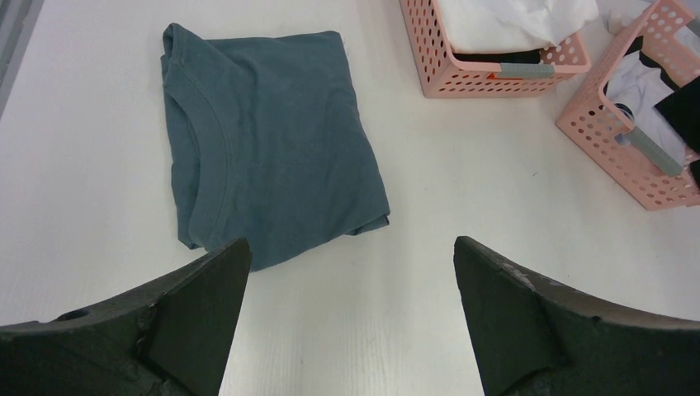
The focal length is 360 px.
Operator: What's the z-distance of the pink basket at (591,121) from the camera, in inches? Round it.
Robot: Estimated at 19 inches.
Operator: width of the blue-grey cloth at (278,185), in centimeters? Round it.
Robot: Roughly 20 centimeters.
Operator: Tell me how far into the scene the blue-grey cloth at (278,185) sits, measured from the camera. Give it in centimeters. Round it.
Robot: It's about 36 centimeters away.
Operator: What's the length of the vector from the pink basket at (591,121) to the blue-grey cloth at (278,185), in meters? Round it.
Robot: Straight line: 0.42 meters.
